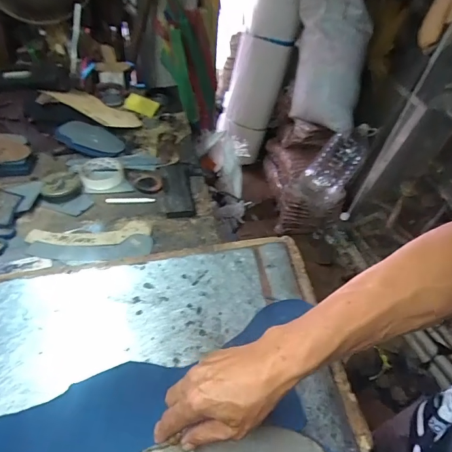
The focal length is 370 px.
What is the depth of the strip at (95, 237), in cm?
64.2
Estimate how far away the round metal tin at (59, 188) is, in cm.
71.3
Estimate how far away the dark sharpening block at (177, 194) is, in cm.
73.0
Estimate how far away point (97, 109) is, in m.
0.93
